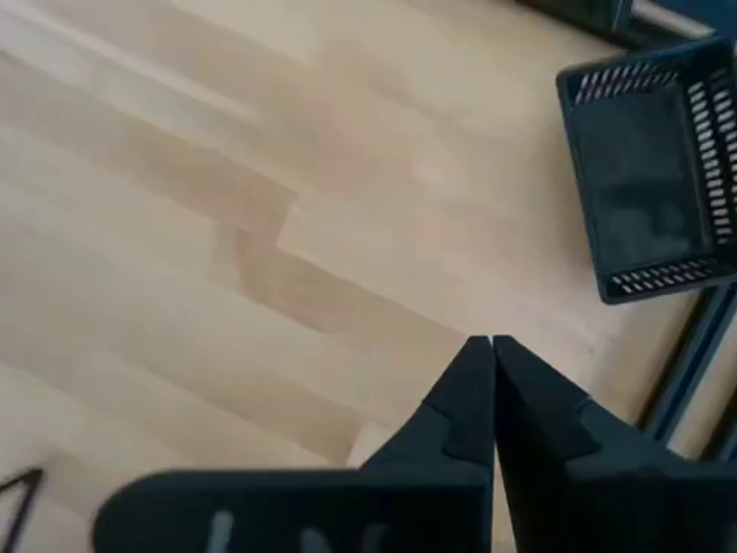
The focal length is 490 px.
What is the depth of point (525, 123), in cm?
37.7
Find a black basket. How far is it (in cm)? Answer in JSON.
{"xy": [653, 106], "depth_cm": 36.1}
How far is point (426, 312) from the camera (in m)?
0.391
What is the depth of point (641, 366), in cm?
37.9
